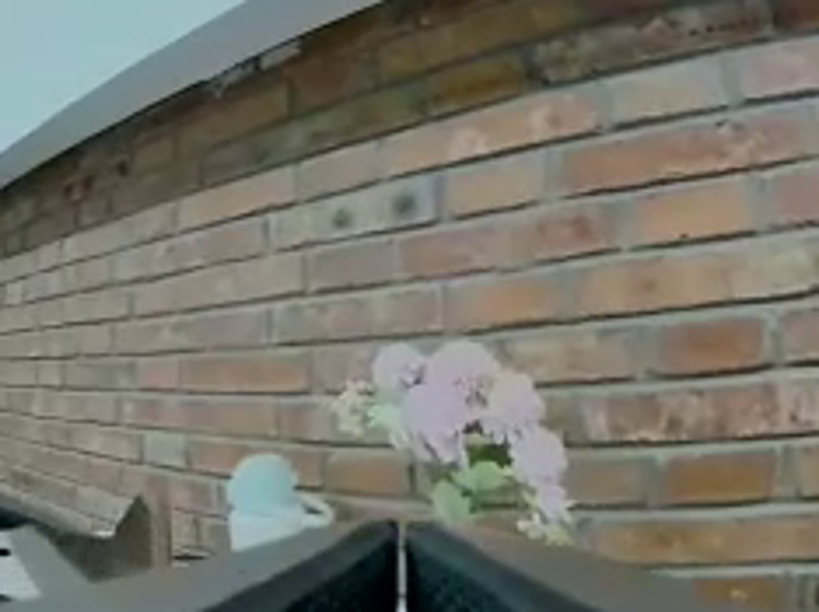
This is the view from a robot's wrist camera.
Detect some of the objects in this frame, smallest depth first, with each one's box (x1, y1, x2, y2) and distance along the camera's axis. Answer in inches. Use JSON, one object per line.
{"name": "pink flower bouquet", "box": [332, 339, 574, 542], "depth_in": 14.4}
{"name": "light blue object", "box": [228, 451, 336, 549], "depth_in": 20.3}

